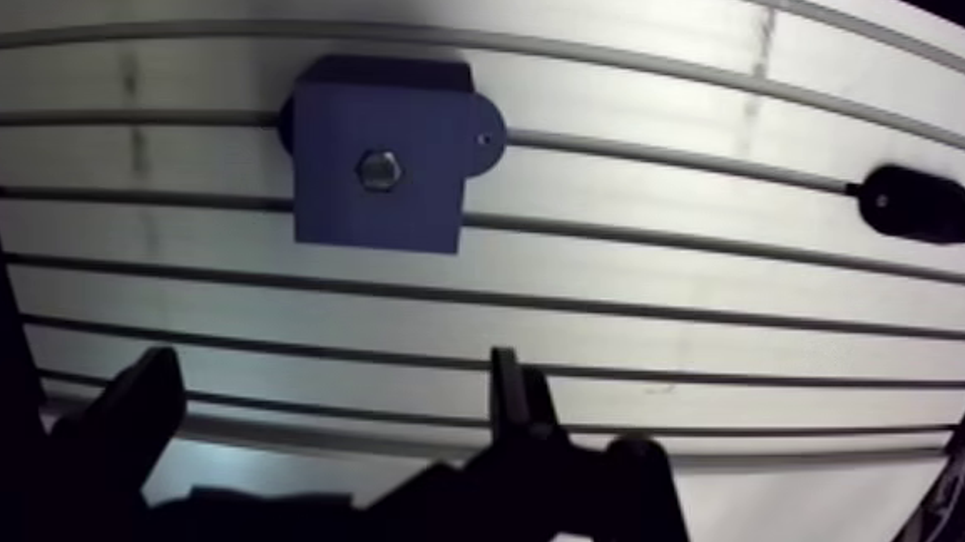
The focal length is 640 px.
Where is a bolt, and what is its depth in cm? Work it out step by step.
Pixel: (380, 171)
Opposite edges: (357, 171), (402, 171)
Span in the image = 402 − 357 = 45 px
Physical span ≈ 1.9 cm
Distance from the camera = focal length × physical span / span in the image = 640 × 1.9 / 45 = 27.0 cm
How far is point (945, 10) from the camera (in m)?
0.28
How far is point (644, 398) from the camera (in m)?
0.42
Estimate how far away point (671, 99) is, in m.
0.32
